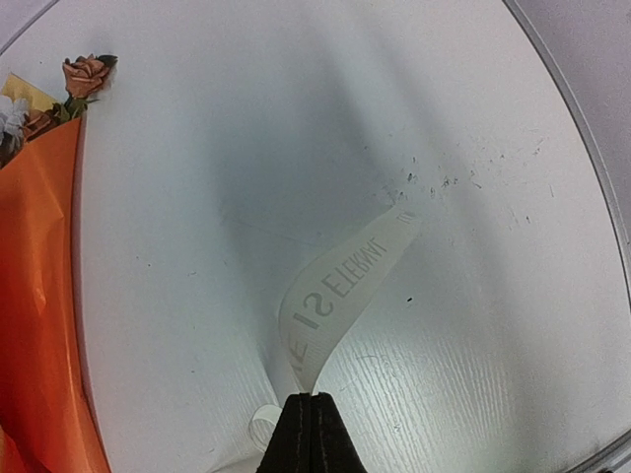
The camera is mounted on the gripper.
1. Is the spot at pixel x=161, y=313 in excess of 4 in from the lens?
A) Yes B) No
A) Yes
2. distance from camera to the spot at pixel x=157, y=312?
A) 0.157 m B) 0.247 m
B) 0.247 m
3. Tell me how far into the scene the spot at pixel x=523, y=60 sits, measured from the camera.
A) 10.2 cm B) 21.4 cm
B) 21.4 cm
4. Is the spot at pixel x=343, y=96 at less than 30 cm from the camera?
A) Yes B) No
A) Yes
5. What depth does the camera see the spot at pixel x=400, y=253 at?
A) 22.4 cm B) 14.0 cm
A) 22.4 cm
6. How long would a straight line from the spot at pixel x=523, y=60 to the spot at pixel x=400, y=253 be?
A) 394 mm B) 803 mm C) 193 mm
C) 193 mm
